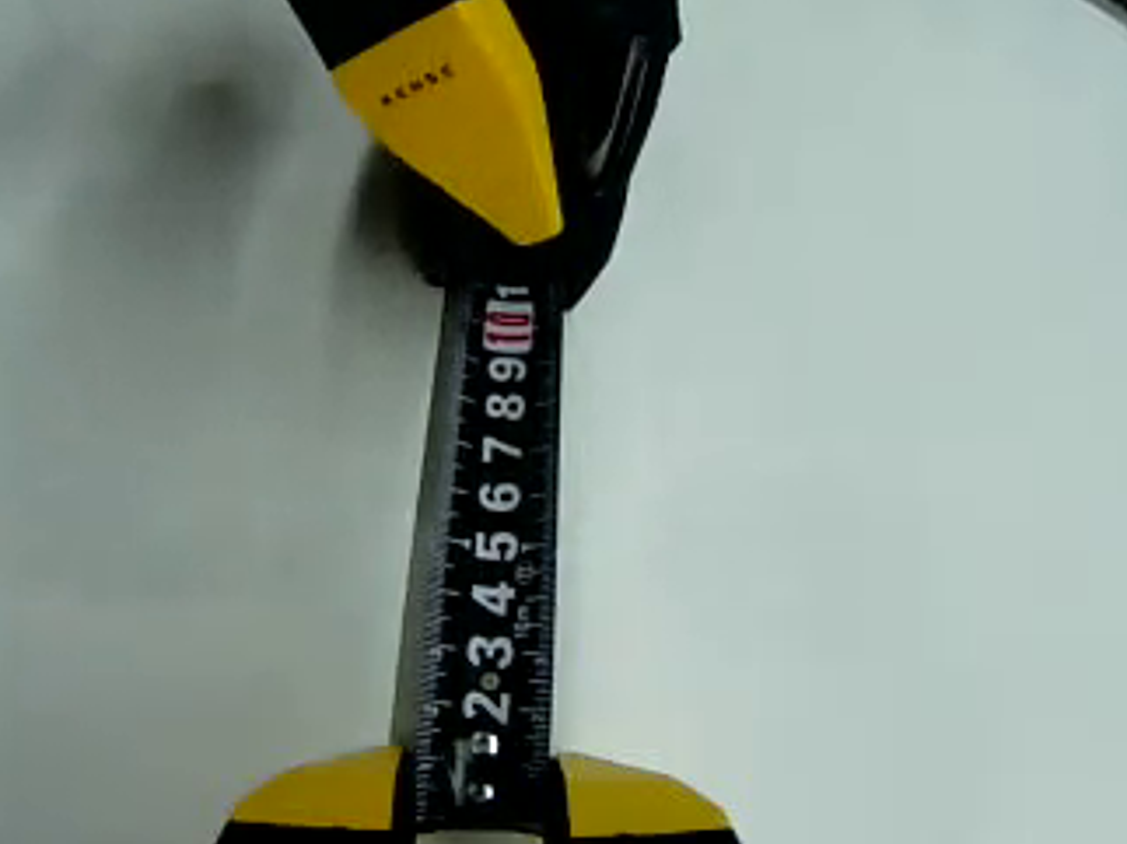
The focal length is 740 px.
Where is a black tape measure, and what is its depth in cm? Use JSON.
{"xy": [484, 583], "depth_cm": 12.3}
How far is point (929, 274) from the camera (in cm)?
20.6
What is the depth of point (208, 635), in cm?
13.3
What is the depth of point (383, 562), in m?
0.145
